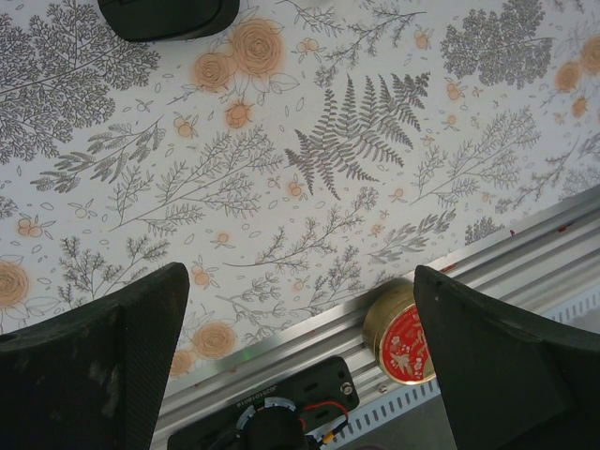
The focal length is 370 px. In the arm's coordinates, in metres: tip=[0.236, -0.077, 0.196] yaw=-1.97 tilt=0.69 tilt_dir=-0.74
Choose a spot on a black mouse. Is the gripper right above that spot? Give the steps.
Black mouse: pixel (138, 21)
Where the gripper would land: (245, 201)
Error right in the picture ≈ -0.073 m
Error up in the picture ≈ 0.137 m
Picture right, in the arm's axes = (cos(yaw), sin(yaw)) = (cos(-1.97), sin(-1.97)) = (-0.389, -0.921)
Picture up, in the arm's axes = (-sin(yaw), cos(yaw)) = (0.921, -0.389)
Move = error right × picture right + error up × picture up = -0.073 × (-0.389, -0.921) + 0.137 × (0.921, -0.389) = (0.155, 0.014) m
Target = tip + move = (0.236, -0.077) + (0.155, 0.014) = (0.391, -0.063) m
Distance to move = √(0.155² + 0.014²) = 0.156 m
Lined up (within 0.02 m)? 0.156 ≥ 0.02, so no
